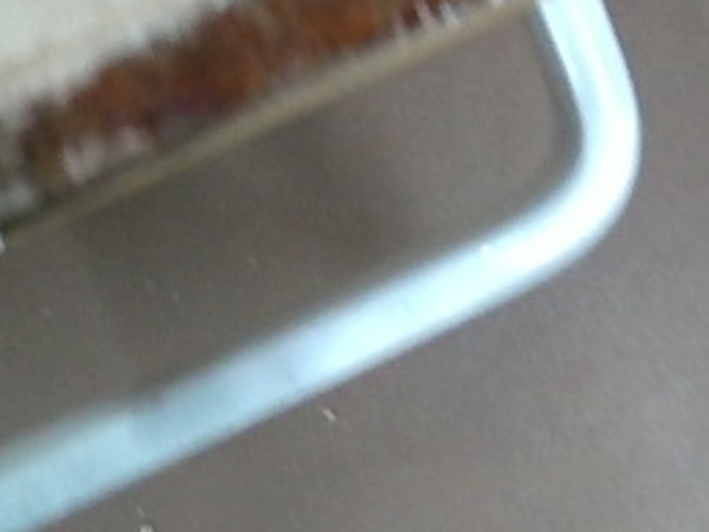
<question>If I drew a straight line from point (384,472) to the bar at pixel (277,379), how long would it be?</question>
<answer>15.3cm</answer>
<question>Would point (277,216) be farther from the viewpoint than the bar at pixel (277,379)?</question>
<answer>Yep</answer>
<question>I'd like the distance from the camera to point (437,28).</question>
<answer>8.6cm</answer>
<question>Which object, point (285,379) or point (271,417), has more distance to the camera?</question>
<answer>Point (271,417)</answer>
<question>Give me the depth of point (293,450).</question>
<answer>27.8cm</answer>
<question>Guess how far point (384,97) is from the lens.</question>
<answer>26.6cm</answer>
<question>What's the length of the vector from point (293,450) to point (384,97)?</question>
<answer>9.3cm</answer>
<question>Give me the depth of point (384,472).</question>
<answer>28.1cm</answer>
